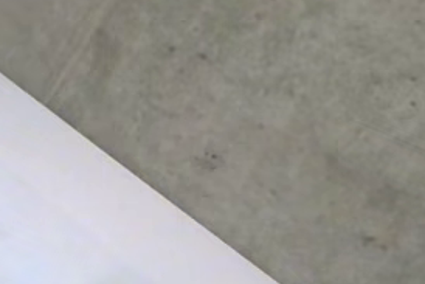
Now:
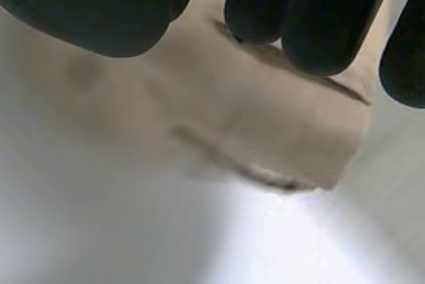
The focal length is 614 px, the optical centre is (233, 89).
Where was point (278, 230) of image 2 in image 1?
[154, 233]
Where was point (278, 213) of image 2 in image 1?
[152, 218]
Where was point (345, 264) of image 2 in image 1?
[216, 247]
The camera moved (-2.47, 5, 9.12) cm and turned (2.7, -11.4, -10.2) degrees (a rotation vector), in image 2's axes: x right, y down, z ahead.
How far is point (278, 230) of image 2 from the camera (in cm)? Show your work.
Same point in image 1: (154, 233)
Lens distortion: small
Without the rotation = (154, 233) rotated by (-2.7, 11.4, 10.2) degrees = (249, 257)
Disparity in x = 249 − 278 = -29 px
Pixels from centre = 249 − 233 = 16 px
Depth = (focal length × move right − pixels from centre × move ahead) / disparity = (614 × (-2.47) − 16 × 9.12) / (-29) = (-1516.58 − 145.92) / (-29) = -1662.5 / (-29) = 57.3 cm
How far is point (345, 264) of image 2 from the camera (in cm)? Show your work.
Same point in image 1: (216, 247)
Lens distortion: small
Without the rotation = (216, 247) rotated by (-2.7, 11.4, 10.2) degrees = (308, 285)
Disparity in x = 308 − 345 = -37 px
Pixels from centre = 308 − 233 = 75 px
Depth = (focal length × move right − pixels from centre × move ahead) / disparity = (614 × (-2.47) − 75 × 9.12) / (-37) = (-1516.58 − 684) / (-37) = -2200.58 / (-37) = 59.5 cm
